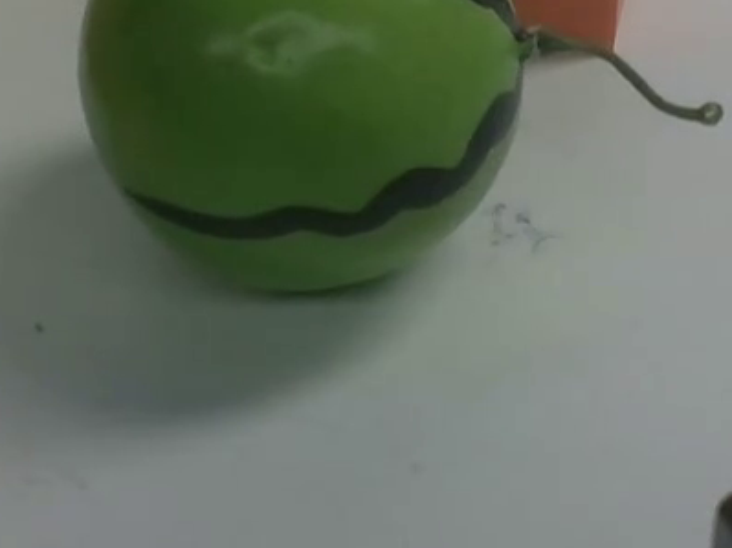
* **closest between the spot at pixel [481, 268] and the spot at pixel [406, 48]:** the spot at pixel [406, 48]
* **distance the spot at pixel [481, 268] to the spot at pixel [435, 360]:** 2.3 cm
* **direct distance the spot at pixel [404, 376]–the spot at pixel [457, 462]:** 2.1 cm
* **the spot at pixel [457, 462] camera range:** 26.9 cm
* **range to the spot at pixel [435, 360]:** 28.5 cm
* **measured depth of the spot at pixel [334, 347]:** 28.8 cm
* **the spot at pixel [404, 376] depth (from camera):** 28.3 cm
